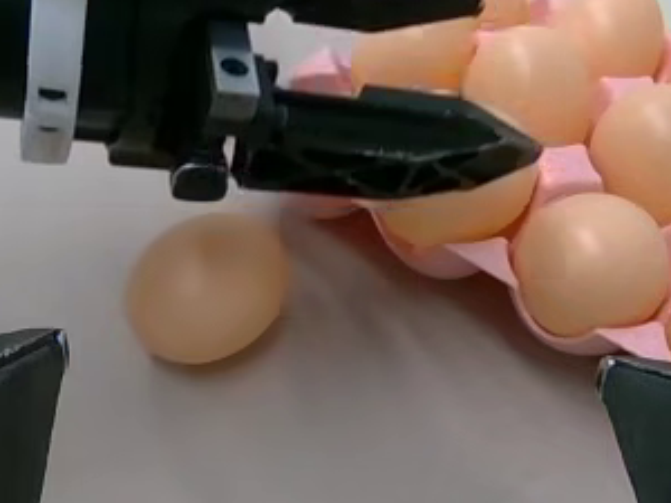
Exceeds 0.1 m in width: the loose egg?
No.
